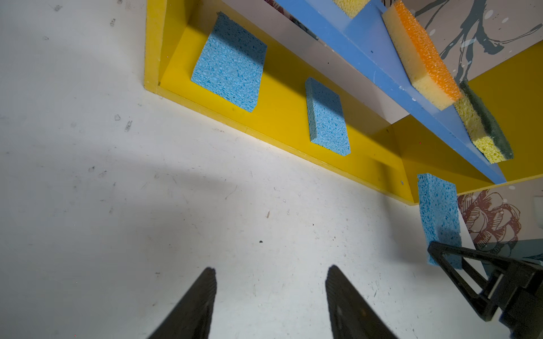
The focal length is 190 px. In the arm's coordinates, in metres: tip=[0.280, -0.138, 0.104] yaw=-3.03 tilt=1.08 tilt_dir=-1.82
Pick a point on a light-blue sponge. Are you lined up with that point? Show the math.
Light-blue sponge: pixel (438, 202)
Where the gripper would land if lowered straight down: (211, 275)
Gap right in the image ≈ 0.282 m
Gap up in the image ≈ 0.082 m
Image right, in the arm's axes = (cos(yaw), sin(yaw)) = (cos(-3.03), sin(-3.03)) = (-0.994, -0.111)
Image up, in the arm's axes = (-sin(yaw), cos(yaw)) = (0.111, -0.994)
Move = gap right × image right + gap up × image up = 0.282 × (-0.994, -0.111) + 0.082 × (0.111, -0.994) = (-0.271, -0.113) m
Target = tip + move = (0.280, -0.138) + (-0.271, -0.113) = (0.009, -0.251) m
Distance to move = √((-0.271)² + (-0.113)²) = 0.294 m
Lined up (within 0.02 m)? 0.294 ≥ 0.02, so no
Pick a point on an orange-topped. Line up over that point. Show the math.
Orange-topped: pixel (428, 74)
Where the gripper would land if lowered straight down: (211, 275)
Gap right in the image ≈ 0.131 m
Gap up in the image ≈ 0.153 m
Image right, in the arm's axes = (cos(yaw), sin(yaw)) = (cos(-3.03), sin(-3.03)) = (-0.994, -0.111)
Image up, in the arm's axes = (-sin(yaw), cos(yaw)) = (0.111, -0.994)
Move = gap right × image right + gap up × image up = 0.131 × (-0.994, -0.111) + 0.153 × (0.111, -0.994) = (-0.113, -0.167) m
Target = tip + move = (0.280, -0.138) + (-0.113, -0.167) = (0.167, -0.305) m
Distance to move = √((-0.113)² + (-0.167)²) = 0.202 m
Lined up before moving (within 0.02 m)? 0.202 ≥ 0.02, so no
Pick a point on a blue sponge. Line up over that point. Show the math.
Blue sponge: pixel (229, 67)
Where the gripper would land if lowered straight down: (211, 275)
Gap right in the image ≈ -0.019 m, after correcting for the viewing angle (in raw pixels, the point is right of the landing spot)
Gap up in the image ≈ 0.203 m
Image right, in the arm's axes = (cos(yaw), sin(yaw)) = (cos(-3.03), sin(-3.03)) = (-0.994, -0.111)
Image up, in the arm's axes = (-sin(yaw), cos(yaw)) = (0.111, -0.994)
Move = gap right × image right + gap up × image up = -0.019 × (-0.994, -0.111) + 0.203 × (0.111, -0.994) = (0.041, -0.200) m
Target = tip + move = (0.280, -0.138) + (0.041, -0.200) = (0.321, -0.338) m
Distance to move = √(0.041² + (-0.200)²) = 0.204 m
Lined up before moving (within 0.02 m)? 0.204 ≥ 0.02, so no
